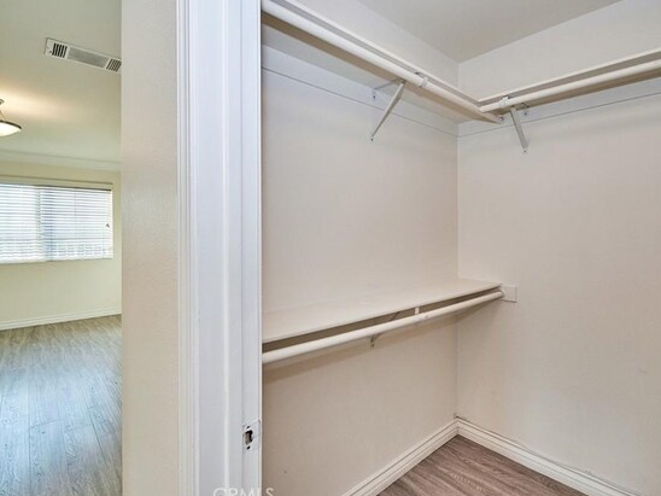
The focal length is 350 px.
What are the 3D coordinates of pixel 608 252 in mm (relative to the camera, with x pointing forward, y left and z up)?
(1601, -1323, -24)

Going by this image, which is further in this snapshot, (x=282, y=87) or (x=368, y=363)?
(x=368, y=363)

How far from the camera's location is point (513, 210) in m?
1.92

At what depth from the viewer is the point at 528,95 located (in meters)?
1.51

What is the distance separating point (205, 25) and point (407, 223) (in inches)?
54.4

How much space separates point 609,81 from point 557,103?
395 millimetres

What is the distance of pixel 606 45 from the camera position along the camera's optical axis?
157 centimetres

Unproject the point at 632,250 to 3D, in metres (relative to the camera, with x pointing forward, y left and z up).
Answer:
(1.54, -1.38, -0.01)

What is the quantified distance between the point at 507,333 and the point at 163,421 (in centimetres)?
181

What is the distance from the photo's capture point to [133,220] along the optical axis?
116 centimetres

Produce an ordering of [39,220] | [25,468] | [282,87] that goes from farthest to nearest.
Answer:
[39,220] > [25,468] > [282,87]

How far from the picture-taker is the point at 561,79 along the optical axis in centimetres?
142

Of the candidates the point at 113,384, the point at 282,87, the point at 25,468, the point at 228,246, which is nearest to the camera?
the point at 228,246

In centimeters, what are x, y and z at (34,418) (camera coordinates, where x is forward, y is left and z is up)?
(259, 211, -121)

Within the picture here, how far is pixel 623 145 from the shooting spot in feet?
5.09

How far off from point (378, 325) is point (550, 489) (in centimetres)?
132

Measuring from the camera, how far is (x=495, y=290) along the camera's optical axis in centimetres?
199

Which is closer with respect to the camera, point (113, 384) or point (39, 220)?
point (113, 384)

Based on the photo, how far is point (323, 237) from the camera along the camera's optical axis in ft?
4.91

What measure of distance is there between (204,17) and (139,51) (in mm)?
539

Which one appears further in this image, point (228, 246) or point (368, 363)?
point (368, 363)

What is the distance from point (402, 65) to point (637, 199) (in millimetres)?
1221

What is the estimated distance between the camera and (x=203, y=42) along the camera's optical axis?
0.64 metres
